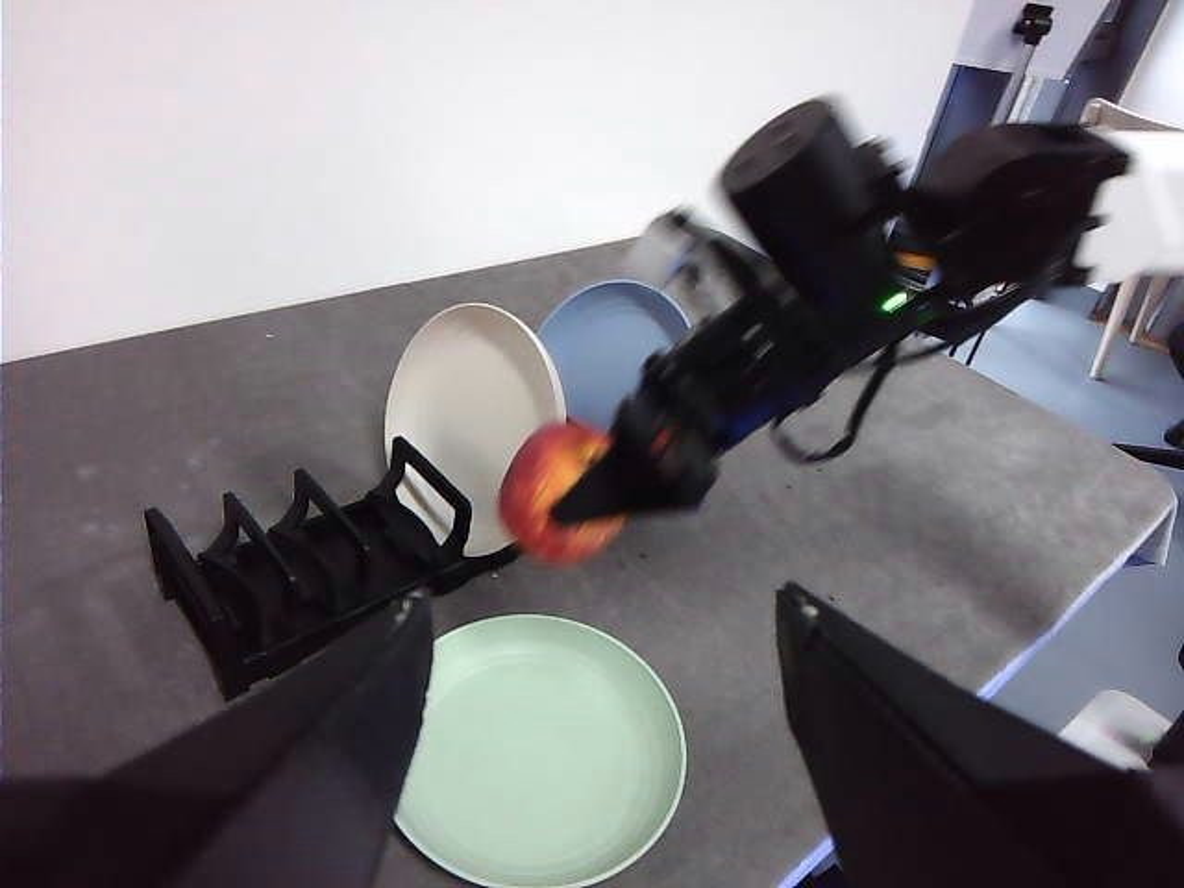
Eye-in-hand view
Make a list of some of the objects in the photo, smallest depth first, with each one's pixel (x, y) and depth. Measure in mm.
light green plate: [548, 752]; 555 mm
black dish rack: [259, 602]; 595 mm
white plate: [474, 382]; 690 mm
blue plate: [598, 341]; 779 mm

